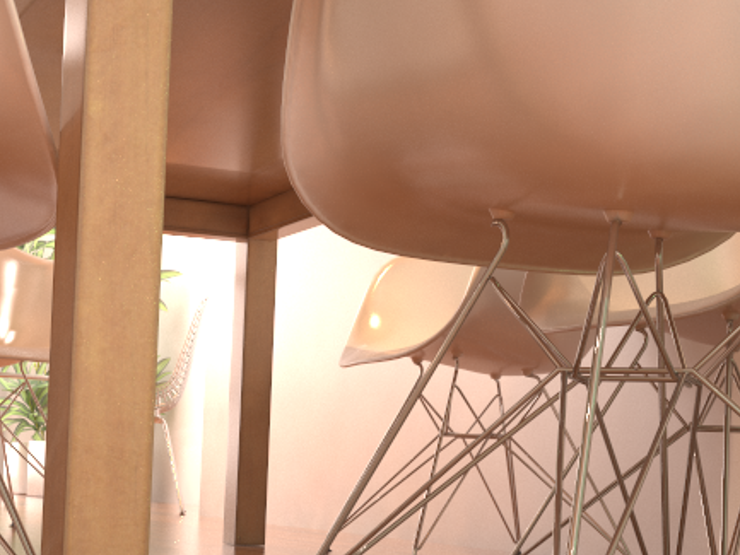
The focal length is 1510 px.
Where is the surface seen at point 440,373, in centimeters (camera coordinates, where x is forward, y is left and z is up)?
(422, -19, -27)

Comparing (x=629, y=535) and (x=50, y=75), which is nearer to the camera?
(x=50, y=75)

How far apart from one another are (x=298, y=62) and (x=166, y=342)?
7.12 meters

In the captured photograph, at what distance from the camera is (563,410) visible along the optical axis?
4.55ft

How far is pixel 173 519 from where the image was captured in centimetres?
513

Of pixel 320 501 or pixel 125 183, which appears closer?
pixel 125 183

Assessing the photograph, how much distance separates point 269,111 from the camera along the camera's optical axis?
2.62 m

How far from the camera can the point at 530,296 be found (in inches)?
103

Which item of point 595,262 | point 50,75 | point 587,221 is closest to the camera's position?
point 587,221

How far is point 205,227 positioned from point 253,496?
625mm

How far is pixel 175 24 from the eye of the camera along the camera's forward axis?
214 centimetres

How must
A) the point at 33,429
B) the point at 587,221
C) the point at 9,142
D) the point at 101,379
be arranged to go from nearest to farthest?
the point at 101,379 < the point at 9,142 < the point at 587,221 < the point at 33,429

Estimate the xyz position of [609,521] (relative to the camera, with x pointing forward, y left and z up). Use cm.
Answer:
(345, -54, -56)

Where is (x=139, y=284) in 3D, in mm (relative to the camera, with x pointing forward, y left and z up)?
(1284, 197, -5)

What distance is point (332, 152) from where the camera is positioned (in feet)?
5.07

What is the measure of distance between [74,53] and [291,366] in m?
3.85

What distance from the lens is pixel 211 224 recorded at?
346cm

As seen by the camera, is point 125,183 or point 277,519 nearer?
point 125,183

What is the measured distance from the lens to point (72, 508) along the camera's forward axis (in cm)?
123

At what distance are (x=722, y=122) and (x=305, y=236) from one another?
3.89 m

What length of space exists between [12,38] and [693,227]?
0.65 meters

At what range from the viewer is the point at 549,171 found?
1.35 metres

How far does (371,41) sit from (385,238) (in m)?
0.25
